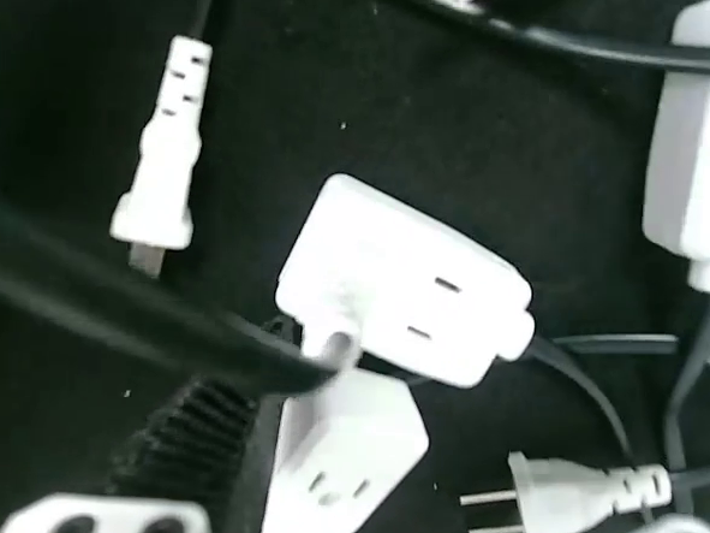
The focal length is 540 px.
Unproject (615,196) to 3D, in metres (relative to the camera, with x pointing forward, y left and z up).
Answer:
(0.127, -0.060, 0.016)

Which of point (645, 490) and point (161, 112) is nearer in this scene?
point (161, 112)

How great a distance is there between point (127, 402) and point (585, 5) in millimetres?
143

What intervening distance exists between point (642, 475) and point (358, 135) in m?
0.11

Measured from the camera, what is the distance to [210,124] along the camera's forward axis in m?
0.12

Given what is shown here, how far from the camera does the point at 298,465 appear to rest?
0.396ft

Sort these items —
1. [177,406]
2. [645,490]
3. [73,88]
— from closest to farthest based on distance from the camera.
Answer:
[177,406], [73,88], [645,490]

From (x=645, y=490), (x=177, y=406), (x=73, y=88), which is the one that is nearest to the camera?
(x=177, y=406)

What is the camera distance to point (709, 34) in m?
0.10

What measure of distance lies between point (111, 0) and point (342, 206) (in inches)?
2.51

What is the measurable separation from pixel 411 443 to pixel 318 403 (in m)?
0.02

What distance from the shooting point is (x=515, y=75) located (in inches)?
4.61

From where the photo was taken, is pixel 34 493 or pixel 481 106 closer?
pixel 481 106

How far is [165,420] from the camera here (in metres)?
0.09

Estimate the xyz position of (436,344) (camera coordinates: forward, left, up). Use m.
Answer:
(0.114, -0.017, -0.016)

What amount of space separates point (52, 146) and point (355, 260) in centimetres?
7.2

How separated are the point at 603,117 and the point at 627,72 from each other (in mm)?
10

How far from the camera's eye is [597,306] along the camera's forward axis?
0.14m

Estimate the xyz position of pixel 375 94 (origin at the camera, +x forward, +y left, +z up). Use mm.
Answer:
(118, -4, 37)

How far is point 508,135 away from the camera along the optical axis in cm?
12.2

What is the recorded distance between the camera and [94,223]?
0.413 ft

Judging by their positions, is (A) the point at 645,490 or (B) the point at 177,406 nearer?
(B) the point at 177,406

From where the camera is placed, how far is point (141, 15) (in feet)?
0.36
